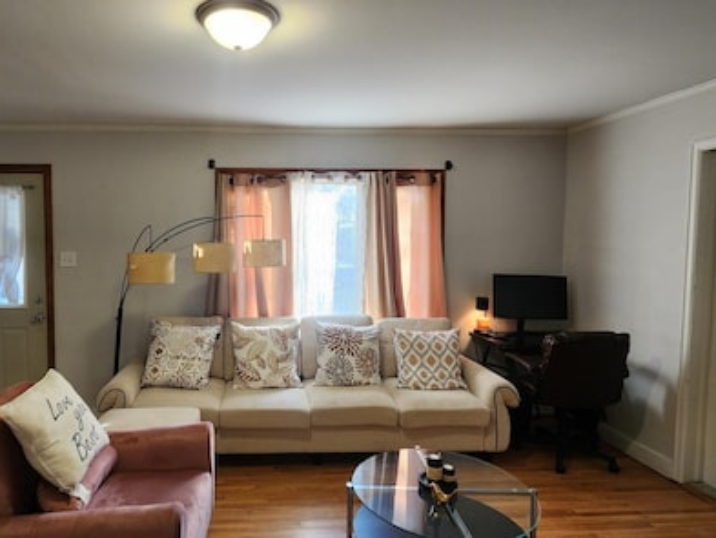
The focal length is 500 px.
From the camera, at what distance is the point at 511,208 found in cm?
434

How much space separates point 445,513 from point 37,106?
10.9 ft

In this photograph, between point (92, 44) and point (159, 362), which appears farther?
point (159, 362)

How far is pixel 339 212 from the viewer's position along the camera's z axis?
13.2 feet

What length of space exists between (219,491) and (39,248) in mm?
2313

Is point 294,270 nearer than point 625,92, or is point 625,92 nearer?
point 625,92

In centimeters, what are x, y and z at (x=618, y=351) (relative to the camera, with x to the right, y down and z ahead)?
(155, 50, 338)

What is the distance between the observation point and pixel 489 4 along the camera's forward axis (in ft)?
6.38

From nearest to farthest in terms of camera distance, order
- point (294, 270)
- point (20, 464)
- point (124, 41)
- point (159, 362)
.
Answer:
point (20, 464)
point (124, 41)
point (159, 362)
point (294, 270)

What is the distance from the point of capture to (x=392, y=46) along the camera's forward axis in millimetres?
2297

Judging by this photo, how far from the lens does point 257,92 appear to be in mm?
2900

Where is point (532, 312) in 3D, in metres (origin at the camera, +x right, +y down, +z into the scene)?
(1.29, 0.33, 4.10)

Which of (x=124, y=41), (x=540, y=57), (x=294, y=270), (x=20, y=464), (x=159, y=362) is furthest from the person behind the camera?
(x=294, y=270)

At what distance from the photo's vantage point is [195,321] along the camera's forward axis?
11.8ft

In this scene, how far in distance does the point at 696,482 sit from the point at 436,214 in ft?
7.68

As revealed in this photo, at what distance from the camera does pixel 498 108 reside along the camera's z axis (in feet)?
11.6

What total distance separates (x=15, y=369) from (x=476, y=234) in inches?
152

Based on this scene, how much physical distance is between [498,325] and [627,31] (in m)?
2.51

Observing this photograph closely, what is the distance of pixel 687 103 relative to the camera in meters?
3.30

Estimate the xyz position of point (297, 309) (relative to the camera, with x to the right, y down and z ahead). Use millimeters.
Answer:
(-502, 323, 3994)

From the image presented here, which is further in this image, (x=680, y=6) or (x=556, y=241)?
(x=556, y=241)

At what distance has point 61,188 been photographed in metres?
3.53

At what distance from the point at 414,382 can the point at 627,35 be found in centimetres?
225
